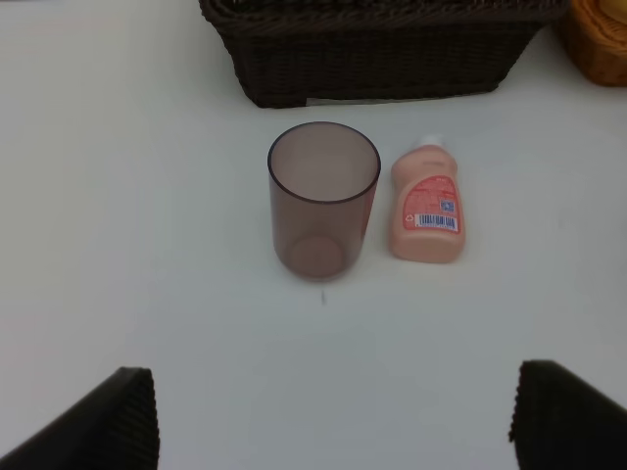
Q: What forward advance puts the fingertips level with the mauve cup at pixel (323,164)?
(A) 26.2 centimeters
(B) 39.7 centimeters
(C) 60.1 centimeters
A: A
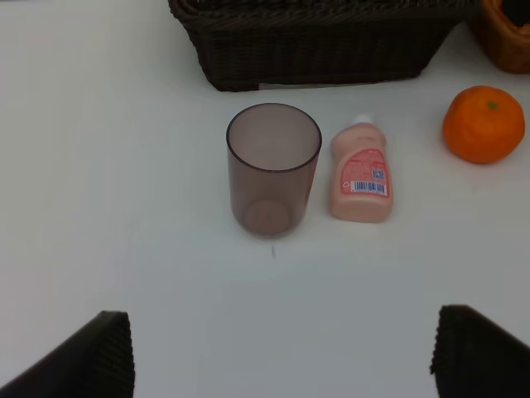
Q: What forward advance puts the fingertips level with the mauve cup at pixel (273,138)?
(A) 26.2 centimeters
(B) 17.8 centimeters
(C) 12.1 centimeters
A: A
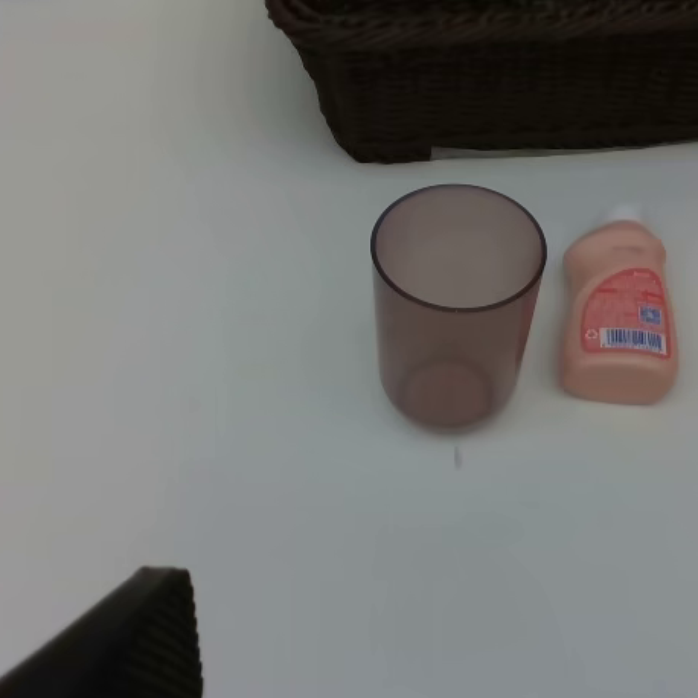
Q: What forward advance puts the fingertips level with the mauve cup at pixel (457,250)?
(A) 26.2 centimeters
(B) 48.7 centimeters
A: A
